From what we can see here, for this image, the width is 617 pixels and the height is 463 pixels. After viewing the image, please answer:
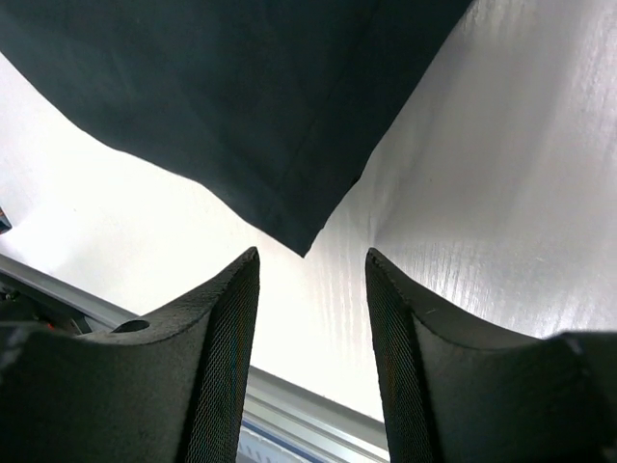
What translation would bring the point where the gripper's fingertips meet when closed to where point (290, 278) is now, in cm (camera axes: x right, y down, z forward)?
(-0.6, 0.5, 4.5)

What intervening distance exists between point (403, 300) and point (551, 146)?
0.065 metres

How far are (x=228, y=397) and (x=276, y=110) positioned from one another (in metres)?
0.102

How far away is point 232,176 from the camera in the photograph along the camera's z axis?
0.568 feet

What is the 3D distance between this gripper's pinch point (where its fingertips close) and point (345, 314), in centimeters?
4.9

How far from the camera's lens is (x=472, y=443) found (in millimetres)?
67

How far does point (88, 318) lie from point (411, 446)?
343 millimetres

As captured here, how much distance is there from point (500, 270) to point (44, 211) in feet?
1.025

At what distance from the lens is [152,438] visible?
0.225 ft

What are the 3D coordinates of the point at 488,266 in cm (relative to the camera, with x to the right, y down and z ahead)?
(6.8, 1.2, 13.9)

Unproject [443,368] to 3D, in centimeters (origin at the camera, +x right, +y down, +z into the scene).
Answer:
(2.7, 2.6, 7.4)

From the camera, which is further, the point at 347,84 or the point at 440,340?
the point at 347,84

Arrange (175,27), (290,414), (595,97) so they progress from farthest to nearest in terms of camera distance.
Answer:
(290,414), (175,27), (595,97)

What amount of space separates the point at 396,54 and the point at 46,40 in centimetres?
17.4

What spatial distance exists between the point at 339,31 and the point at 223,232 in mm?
118

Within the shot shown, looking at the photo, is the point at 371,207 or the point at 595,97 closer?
the point at 595,97

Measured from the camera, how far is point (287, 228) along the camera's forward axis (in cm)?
17.5

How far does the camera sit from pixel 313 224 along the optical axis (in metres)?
0.168

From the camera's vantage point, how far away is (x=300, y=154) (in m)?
0.151

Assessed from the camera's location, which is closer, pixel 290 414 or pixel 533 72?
pixel 533 72

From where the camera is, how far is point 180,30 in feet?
0.486

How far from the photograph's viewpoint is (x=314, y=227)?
0.553 feet

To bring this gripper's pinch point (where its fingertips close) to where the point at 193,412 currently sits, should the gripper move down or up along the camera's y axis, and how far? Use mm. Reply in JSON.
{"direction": "down", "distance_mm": 24}

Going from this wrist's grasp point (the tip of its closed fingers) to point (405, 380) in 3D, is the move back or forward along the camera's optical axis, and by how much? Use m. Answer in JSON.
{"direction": "back", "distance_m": 0.044}

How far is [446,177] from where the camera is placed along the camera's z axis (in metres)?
0.132

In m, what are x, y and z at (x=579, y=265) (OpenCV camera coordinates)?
(0.091, 0.010, 0.124)

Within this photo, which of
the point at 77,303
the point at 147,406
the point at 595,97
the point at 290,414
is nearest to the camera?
the point at 147,406
